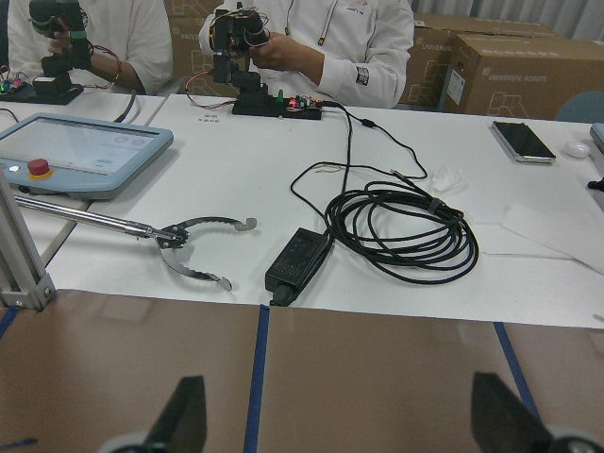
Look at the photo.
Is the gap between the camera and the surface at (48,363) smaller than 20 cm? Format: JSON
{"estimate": false}

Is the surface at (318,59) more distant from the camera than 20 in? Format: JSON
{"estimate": true}

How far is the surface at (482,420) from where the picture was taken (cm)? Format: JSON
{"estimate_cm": 13.7}

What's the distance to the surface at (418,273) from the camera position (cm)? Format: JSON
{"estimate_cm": 60.7}

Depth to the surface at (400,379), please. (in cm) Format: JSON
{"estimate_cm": 39.1}

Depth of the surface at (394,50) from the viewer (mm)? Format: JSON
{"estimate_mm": 1179}

